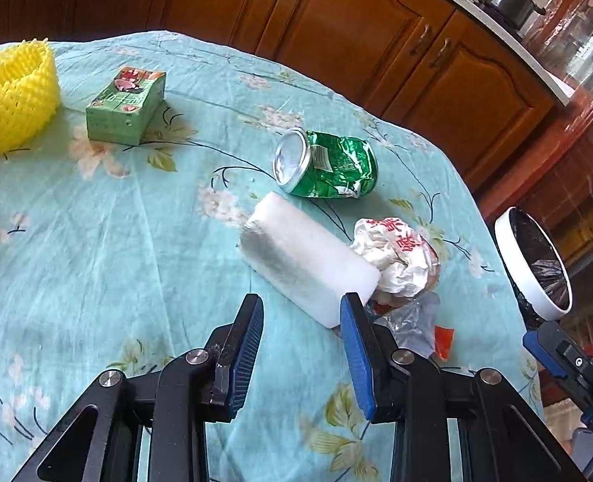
What is the distance between the surface at (382, 460) and the surface at (226, 303), measured point to point in cm? Use a full sentence. Measured point to point, the surface at (382, 460) and the surface at (226, 303) are 14.3 cm apart.
how far away is the surface at (311, 276) from the camera in this shot
(in cm) Use a full sentence. In camera coordinates, the surface at (311, 276) has a depth of 15.7 cm.
The surface at (462, 250) vs the surface at (184, 112): is the first one farther from the camera? Yes
Which is nearer to the camera, would you say: the surface at (463, 140) or the surface at (226, 303)? Use a full sentence. Comparing how far the surface at (463, 140) and the surface at (226, 303) are from the camera, the nearer is the surface at (226, 303).
Checking: how far is the surface at (273, 331) from my camera right now in cm? Use a full sentence. The surface at (273, 331) appears at a camera distance of 17.5 cm.
How far is the surface at (382, 460) from me, looking through this camera in cm? Use a full sentence. Along the camera's viewing axis, the surface at (382, 460) is 14.7 cm out.
